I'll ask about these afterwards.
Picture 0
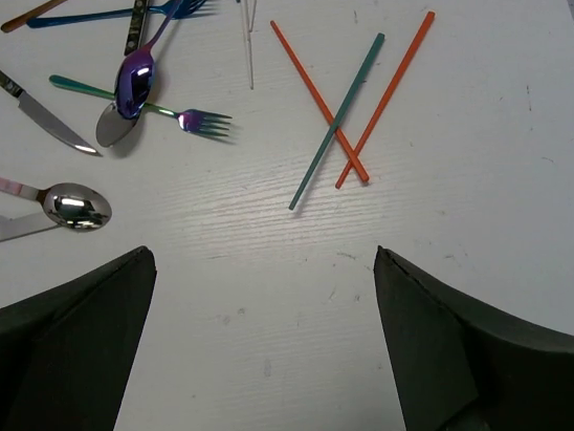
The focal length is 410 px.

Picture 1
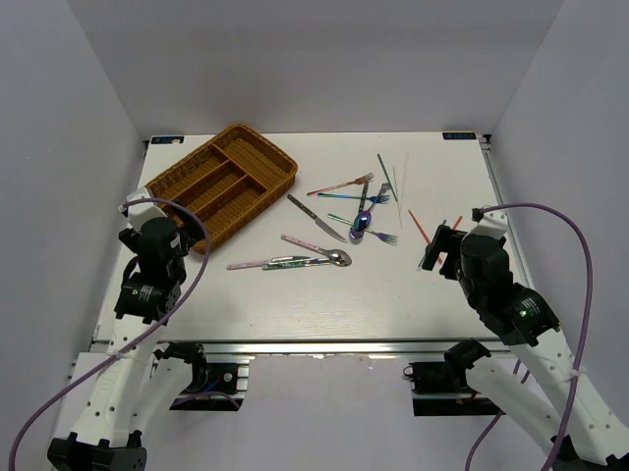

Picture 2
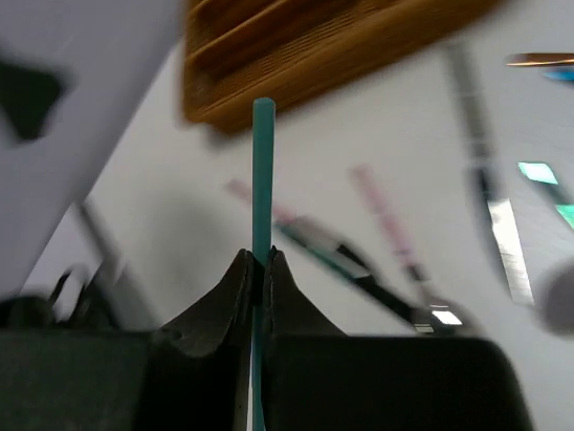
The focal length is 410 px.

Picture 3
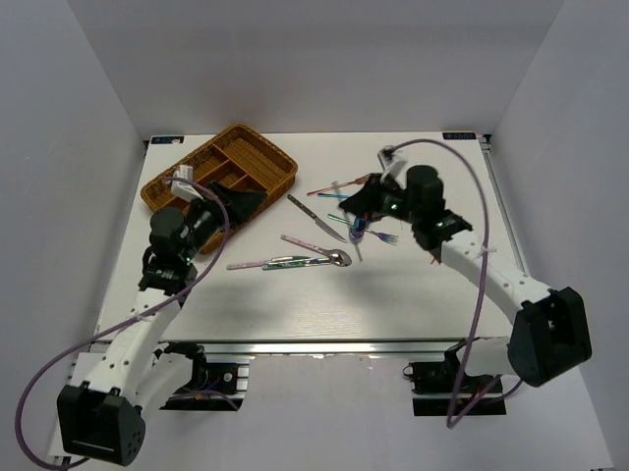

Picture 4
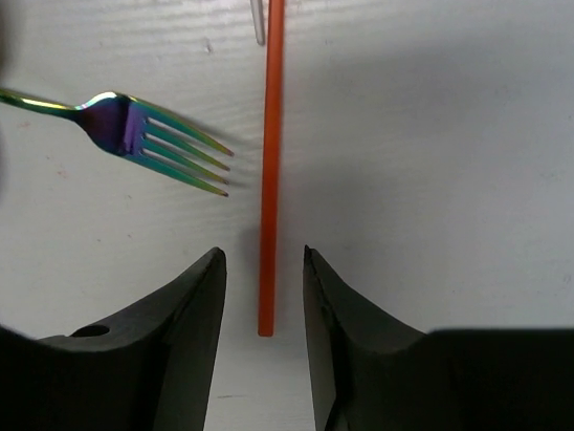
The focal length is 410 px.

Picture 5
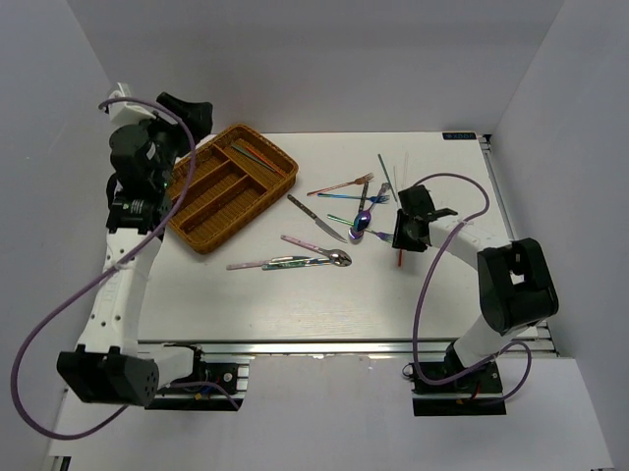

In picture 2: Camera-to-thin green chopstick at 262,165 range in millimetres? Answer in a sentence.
The distance between the lens and the thin green chopstick at 262,165 is 130 mm.
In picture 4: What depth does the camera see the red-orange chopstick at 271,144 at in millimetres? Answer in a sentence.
The scene depth at the red-orange chopstick at 271,144 is 150 mm.
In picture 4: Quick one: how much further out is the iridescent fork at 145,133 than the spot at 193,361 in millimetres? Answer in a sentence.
From the viewpoint, the iridescent fork at 145,133 is farther than the spot at 193,361 by approximately 56 mm.
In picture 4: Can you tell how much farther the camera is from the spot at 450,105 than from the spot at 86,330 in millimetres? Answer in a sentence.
Along the optical axis, the spot at 450,105 is offset behind the spot at 86,330 by 67 mm.
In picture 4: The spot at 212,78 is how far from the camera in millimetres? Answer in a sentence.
Measured from the camera, the spot at 212,78 is 143 mm away.
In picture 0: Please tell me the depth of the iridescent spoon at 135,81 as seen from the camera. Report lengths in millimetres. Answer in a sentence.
Seen from the camera, the iridescent spoon at 135,81 lies at a depth of 386 mm.
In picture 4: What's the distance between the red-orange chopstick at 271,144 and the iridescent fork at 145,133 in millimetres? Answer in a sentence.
The Euclidean distance from the red-orange chopstick at 271,144 to the iridescent fork at 145,133 measures 47 mm.
